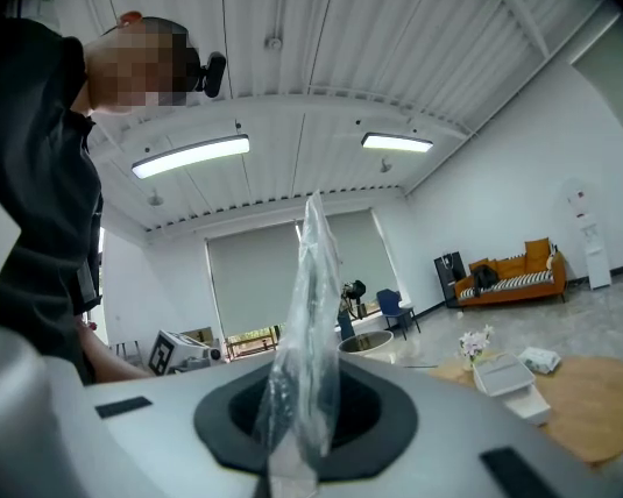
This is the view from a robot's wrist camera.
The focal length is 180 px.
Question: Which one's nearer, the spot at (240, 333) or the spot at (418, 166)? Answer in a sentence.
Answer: Between the spot at (240, 333) and the spot at (418, 166), the one more in the foreground is the spot at (240, 333).

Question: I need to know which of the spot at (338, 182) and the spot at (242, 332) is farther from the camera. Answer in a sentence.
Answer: Comparing the spot at (242, 332) and the spot at (338, 182), the more distant object is the spot at (338, 182).

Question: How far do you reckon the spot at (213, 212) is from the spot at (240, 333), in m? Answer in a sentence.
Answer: A straight line from the spot at (213, 212) to the spot at (240, 333) would be 2.20 meters long.

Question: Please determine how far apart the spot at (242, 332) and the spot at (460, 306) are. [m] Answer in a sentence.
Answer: A string stretched from the spot at (242, 332) to the spot at (460, 306) would measure 4.01 meters.

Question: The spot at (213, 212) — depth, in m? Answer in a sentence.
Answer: The distance between the lens and the spot at (213, 212) is 2.97 meters.

